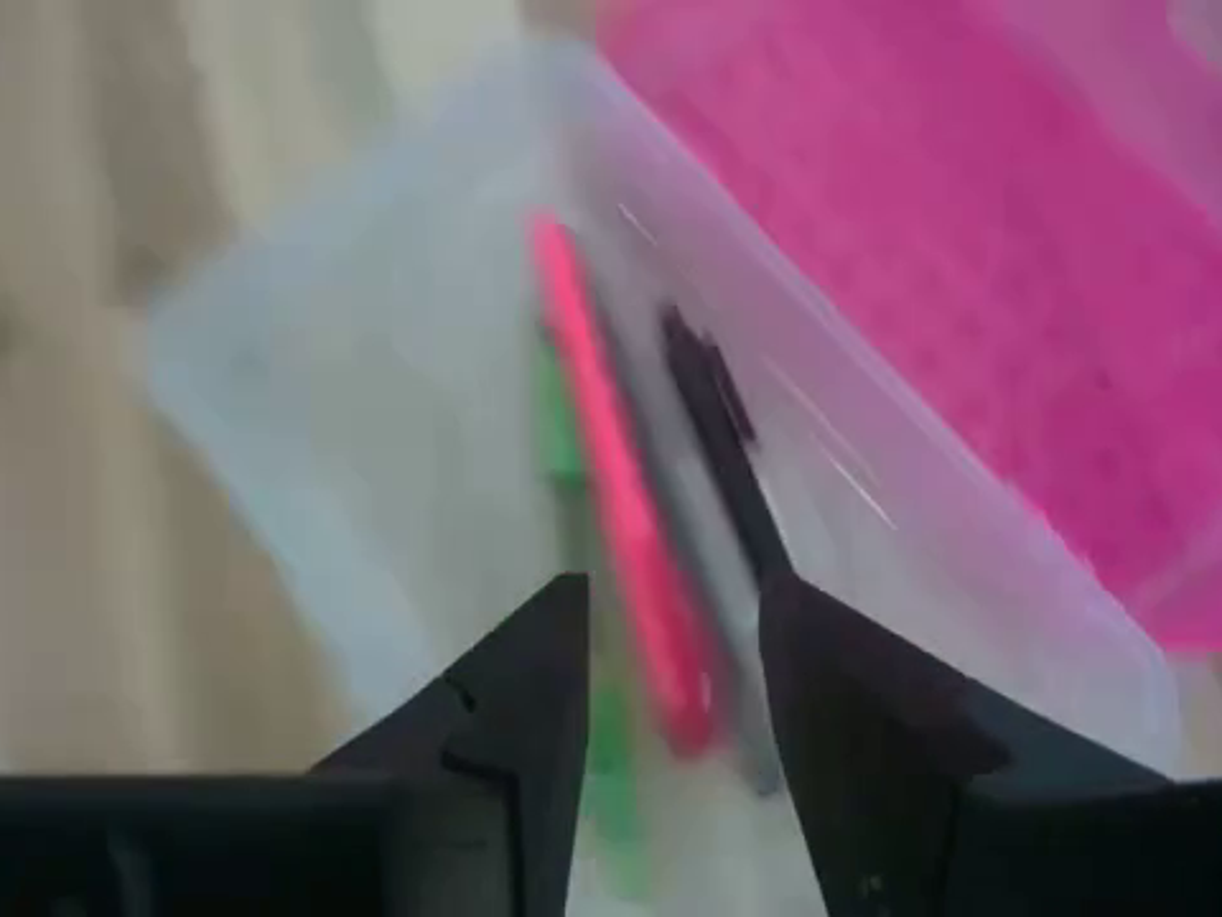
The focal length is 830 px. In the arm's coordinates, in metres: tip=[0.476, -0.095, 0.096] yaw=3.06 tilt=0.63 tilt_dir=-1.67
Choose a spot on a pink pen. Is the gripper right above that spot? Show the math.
Pink pen: at (609, 510)
Going straight down, the gripper lands at: (638, 644)
Offset right in the image ≈ -0.007 m
Offset up in the image ≈ 0.032 m
Image right, in the arm's axes = (cos(yaw), sin(yaw)) = (cos(3.06), sin(3.06)) = (-0.997, 0.082)
Image up, in the arm's axes = (-sin(yaw), cos(yaw)) = (-0.082, -0.997)
Move = offset right × image right + offset up × image up = -0.007 × (-0.997, 0.082) + 0.032 × (-0.082, -0.997) = (0.004, -0.032) m
New position = tip + move = (0.476, -0.095) + (0.004, -0.032) = (0.480, -0.127) m
Length of the move = √(0.004² + (-0.032)²) = 0.032 m
Lined up (within 0.02 m)? 0.032 ≥ 0.02, so no
